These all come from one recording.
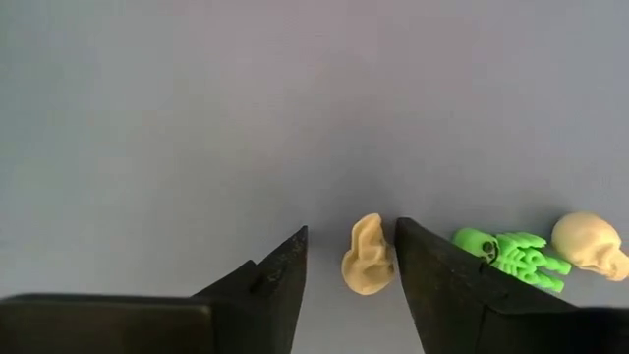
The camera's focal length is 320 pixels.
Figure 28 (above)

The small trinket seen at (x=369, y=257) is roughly 1.5 cm across.
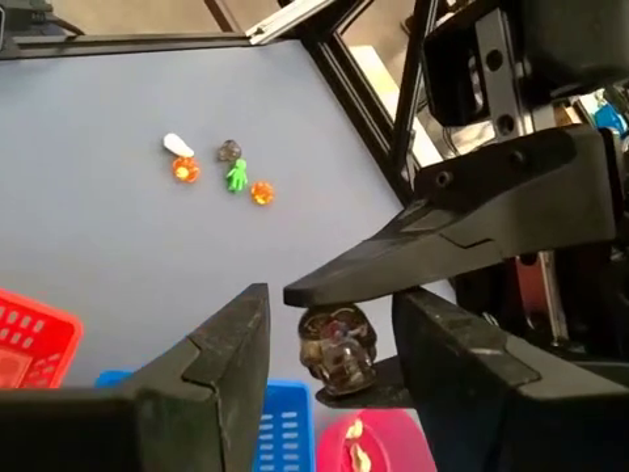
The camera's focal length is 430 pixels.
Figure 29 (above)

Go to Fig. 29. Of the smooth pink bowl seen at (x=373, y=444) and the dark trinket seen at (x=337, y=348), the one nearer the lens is the dark trinket.
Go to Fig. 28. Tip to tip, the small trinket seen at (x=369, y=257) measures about 2.3 cm.
